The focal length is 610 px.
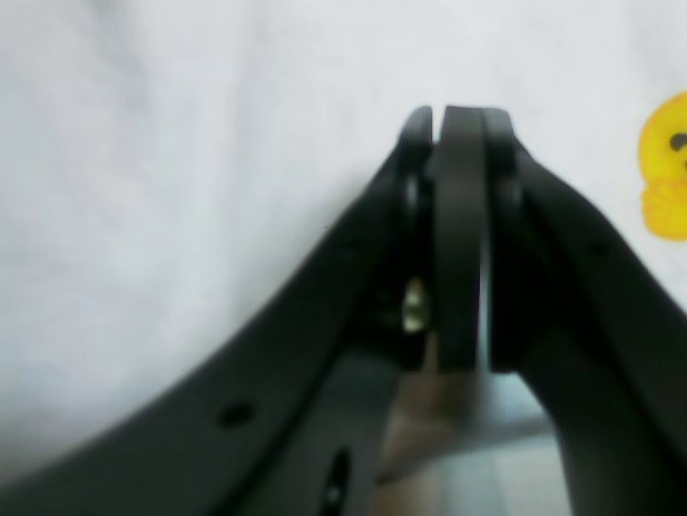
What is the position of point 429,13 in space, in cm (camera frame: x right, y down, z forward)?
(2.4, -6.9, 16.7)

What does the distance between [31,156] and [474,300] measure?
0.123 m

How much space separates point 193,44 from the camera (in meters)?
0.164

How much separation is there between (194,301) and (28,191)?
4.7cm

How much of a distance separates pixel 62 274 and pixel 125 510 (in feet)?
0.387

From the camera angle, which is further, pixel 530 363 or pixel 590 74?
pixel 590 74

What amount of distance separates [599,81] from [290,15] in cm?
8.8

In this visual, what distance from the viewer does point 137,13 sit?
0.165m

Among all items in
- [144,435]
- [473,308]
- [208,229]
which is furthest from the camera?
[208,229]

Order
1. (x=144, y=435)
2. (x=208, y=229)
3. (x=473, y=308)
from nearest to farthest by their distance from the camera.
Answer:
1. (x=144, y=435)
2. (x=473, y=308)
3. (x=208, y=229)

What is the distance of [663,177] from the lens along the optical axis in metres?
0.157

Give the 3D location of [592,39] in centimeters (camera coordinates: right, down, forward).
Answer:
(7.2, -6.3, 16.3)

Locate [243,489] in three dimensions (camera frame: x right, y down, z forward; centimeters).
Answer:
(-0.8, 1.9, 5.5)

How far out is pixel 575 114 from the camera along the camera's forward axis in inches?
6.33

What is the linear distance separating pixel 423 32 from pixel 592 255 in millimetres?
110

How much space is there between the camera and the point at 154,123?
0.533 feet

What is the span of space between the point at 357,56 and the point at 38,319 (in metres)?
0.100

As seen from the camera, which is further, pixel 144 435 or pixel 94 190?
pixel 94 190

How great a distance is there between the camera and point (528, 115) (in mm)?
162

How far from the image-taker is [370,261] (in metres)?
0.082

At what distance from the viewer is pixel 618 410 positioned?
2.46 inches

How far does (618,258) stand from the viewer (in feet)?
0.249

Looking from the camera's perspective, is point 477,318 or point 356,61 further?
point 356,61
